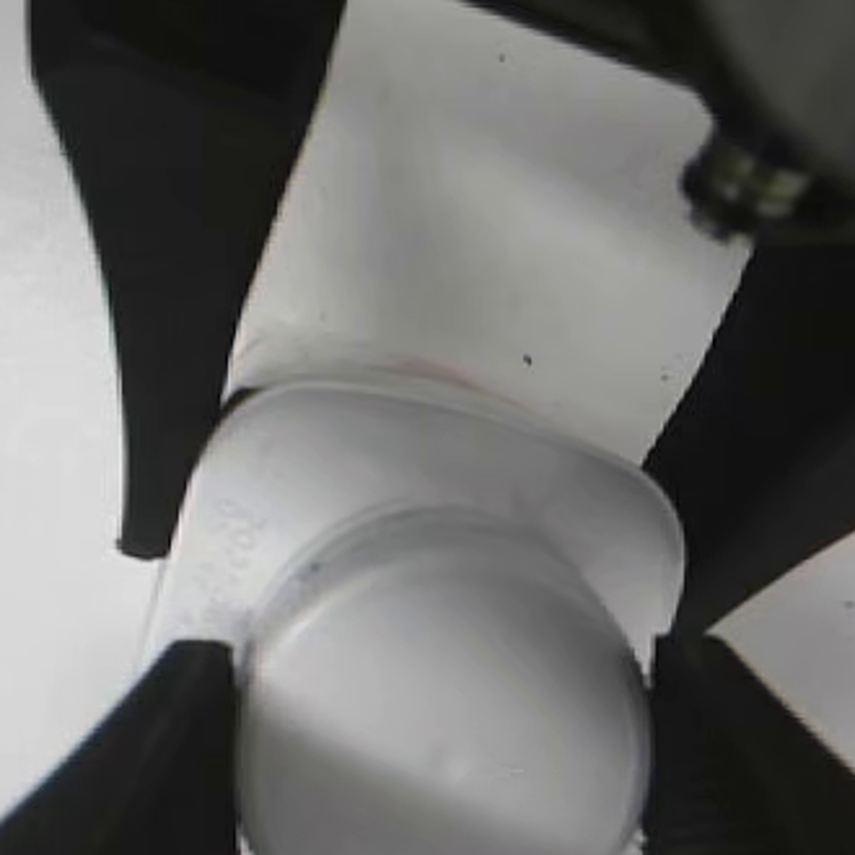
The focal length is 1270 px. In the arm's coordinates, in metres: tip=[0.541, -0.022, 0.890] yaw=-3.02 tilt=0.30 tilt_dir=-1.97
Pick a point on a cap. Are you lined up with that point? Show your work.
Cap: pixel (441, 752)
Where the gripper would land: (447, 737)
Error right in the image ≈ -0.001 m
Error up in the image ≈ 0.000 m
Image right, in the arm's axes = (cos(yaw), sin(yaw)) = (cos(-3.02), sin(-3.02)) = (-0.993, -0.121)
Image up, in the arm's axes = (-sin(yaw), cos(yaw)) = (0.121, -0.993)
Move = error right * image right + error up * image up = -0.001 * (-0.993, -0.121) + 0.000 * (0.121, -0.993) = (0.001, 0.000) m
Goal = tip + move = (0.541, -0.022) + (0.001, 0.000) = (0.542, -0.022) m
Length of the move = sqrt(0.001^2 + 0.000^2) = 0.001 m
Lined up (within 0.02 m)? 0.001 < 0.02, so yes
